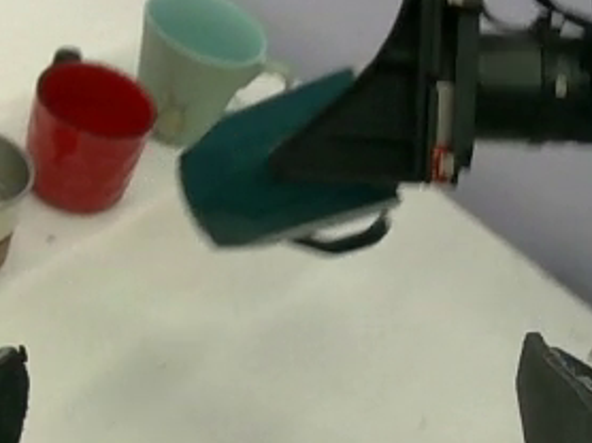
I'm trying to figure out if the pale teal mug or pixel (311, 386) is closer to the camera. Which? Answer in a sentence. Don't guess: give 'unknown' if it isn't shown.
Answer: Pixel (311, 386) is closest.
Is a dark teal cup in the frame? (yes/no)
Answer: yes
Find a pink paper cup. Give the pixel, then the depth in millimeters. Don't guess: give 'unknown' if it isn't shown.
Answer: unknown
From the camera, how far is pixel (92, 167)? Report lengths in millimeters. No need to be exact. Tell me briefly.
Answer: 606 millimetres or so.
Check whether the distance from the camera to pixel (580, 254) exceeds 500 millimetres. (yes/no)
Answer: yes
